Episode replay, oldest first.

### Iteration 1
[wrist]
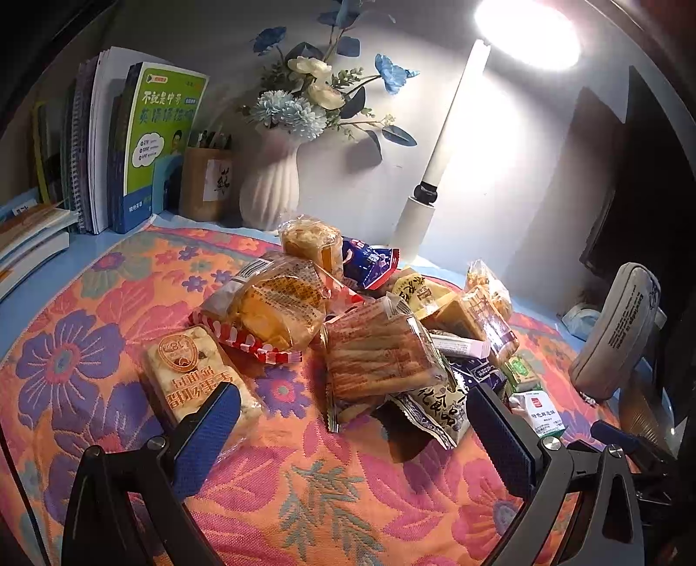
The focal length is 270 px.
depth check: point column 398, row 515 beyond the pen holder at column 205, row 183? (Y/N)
N

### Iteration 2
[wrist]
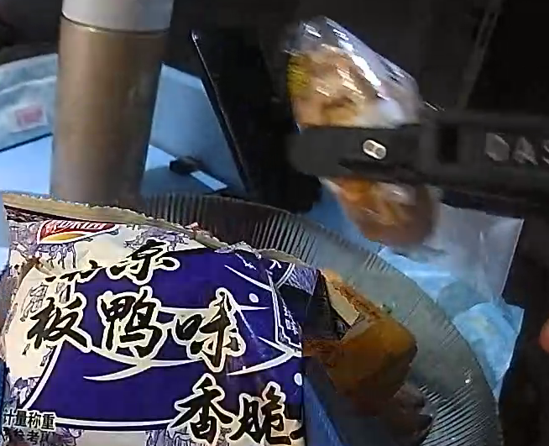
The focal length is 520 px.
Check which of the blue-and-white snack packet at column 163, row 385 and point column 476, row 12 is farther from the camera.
Point column 476, row 12
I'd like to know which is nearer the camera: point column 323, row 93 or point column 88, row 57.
Point column 323, row 93
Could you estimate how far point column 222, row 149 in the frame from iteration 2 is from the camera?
~19.2 in

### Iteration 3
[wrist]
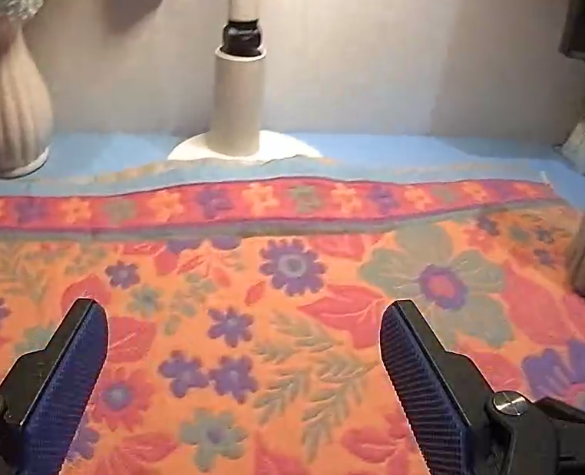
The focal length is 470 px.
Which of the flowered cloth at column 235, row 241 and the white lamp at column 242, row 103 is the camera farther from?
The white lamp
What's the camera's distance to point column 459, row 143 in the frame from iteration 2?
~5.2 in
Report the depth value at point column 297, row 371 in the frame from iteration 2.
~4.6 in
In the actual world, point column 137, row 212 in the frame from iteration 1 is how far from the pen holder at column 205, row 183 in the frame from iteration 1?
~4.8 in
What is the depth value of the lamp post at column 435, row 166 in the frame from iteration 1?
~13.4 in
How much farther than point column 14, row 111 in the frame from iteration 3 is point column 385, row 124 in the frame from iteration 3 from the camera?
~7.9 in
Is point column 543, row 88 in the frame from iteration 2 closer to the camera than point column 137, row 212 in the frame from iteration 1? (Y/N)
N
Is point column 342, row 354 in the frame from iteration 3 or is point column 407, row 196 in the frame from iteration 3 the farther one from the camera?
Point column 407, row 196 in the frame from iteration 3
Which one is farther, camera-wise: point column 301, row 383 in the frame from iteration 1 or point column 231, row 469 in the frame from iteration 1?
Point column 301, row 383 in the frame from iteration 1
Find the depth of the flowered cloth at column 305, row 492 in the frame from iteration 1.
~4.7 in
